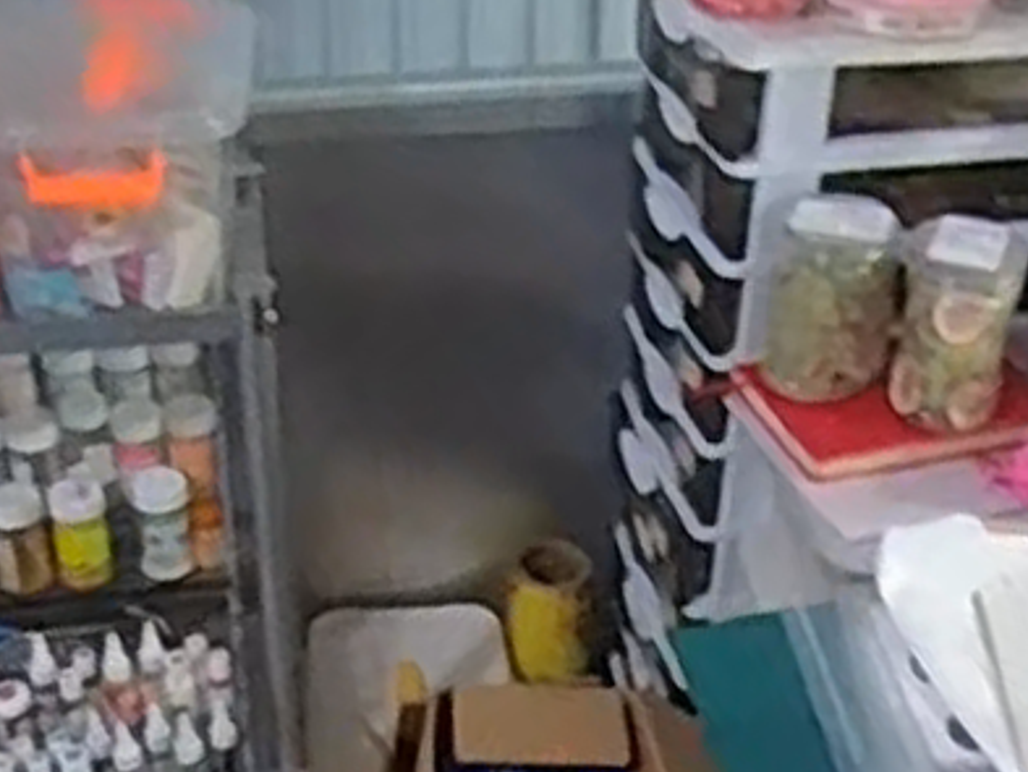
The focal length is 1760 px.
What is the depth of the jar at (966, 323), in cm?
130.2
